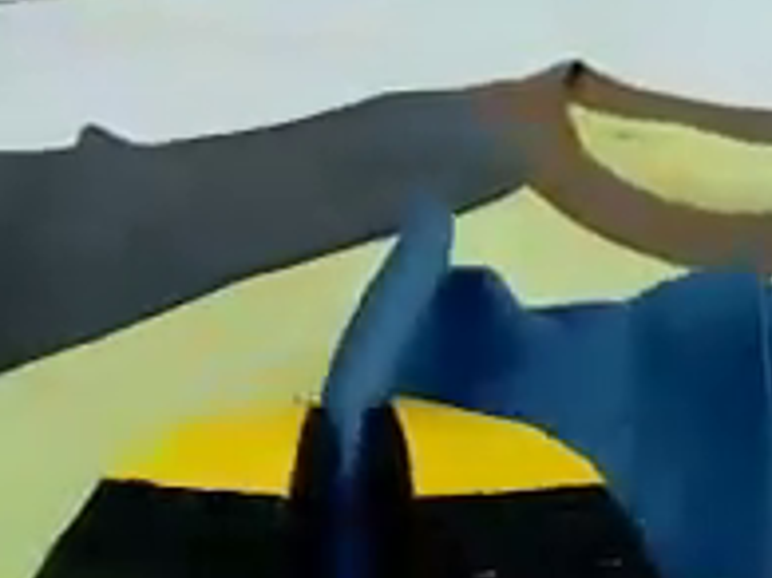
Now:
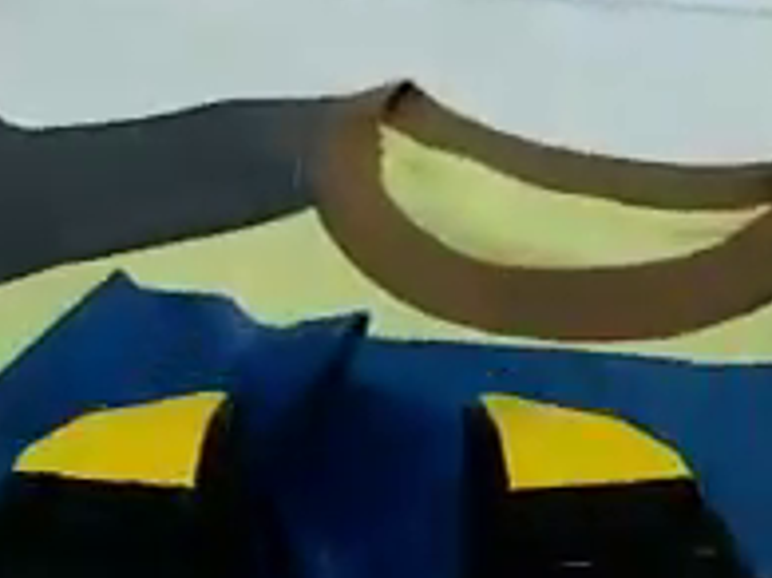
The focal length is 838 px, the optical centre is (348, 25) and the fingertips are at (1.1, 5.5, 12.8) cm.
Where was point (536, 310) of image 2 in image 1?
out of view
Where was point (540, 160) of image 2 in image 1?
[740, 119]
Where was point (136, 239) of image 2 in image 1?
[330, 241]
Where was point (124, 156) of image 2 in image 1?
[286, 159]
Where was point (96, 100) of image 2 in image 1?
[213, 114]
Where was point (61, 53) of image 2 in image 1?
[148, 73]
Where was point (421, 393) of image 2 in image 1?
[717, 333]
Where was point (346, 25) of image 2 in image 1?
[465, 24]
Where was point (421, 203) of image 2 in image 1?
[639, 169]
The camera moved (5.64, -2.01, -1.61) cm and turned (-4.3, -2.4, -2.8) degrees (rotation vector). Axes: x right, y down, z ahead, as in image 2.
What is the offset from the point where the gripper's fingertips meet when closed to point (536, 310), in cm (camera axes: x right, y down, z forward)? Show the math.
Same point in image 1: out of view, so can't triangulate
Estimated depth ~ 16.3 cm
Right of the camera ~ 3.9 cm
Down from the camera ~ 5.9 cm
Offset = (right, down, depth) - fingertips = (3.9, 5.9, 16.3) - (1.1, 5.5, 12.8) = (2.8, 0.4, 3.5) cm
Would closing now pinch that exact spot? no
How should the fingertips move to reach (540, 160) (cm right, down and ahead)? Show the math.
Same point in image 1: (740, 119)
Lens distortion: too large to triangulate
Estimated depth ~ 20.9 cm
Right of the camera ~ 4.9 cm
Down from the camera ~ 3.5 cm
Offset = (right, down, depth) - fingertips = (4.9, 3.5, 20.9) - (1.1, 5.5, 12.8) = (3.8, -2.0, 8.1) cm
Would closing now pinch that exact spot? no
